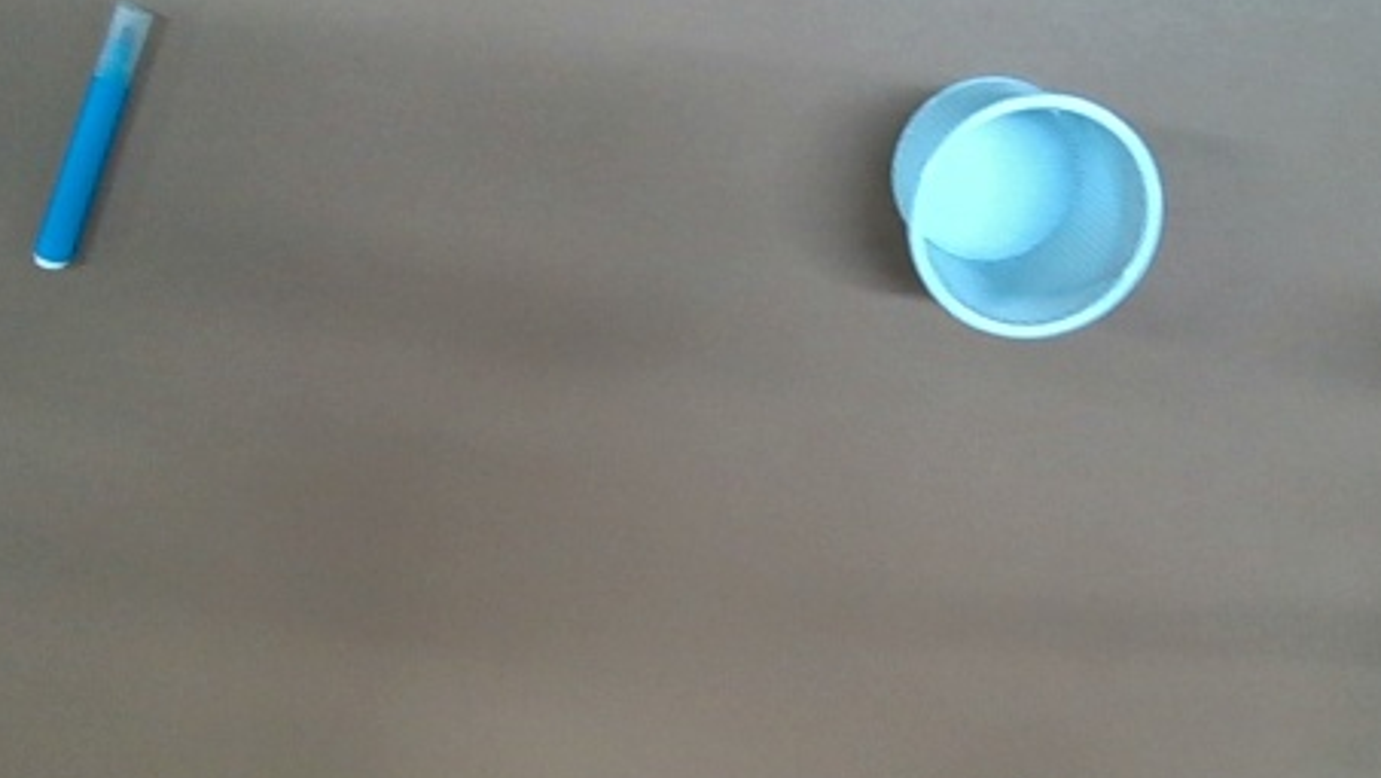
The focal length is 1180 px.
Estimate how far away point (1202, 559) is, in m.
0.569
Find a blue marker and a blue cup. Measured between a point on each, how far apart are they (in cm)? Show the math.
Blue marker: pixel (102, 111), depth: about 53.0 cm
Blue cup: pixel (1022, 187), depth: about 51.1 cm
Difference across the image: about 41.2 cm
Depth difference = 53.0 - 51.1 = 1.9 cm
Distance = sqrt(difference across the image^2 + depth difference^2) = sqrt(41.2^2 + 1.9^2) = 41.2 cm
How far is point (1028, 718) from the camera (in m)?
0.605
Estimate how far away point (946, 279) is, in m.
0.462
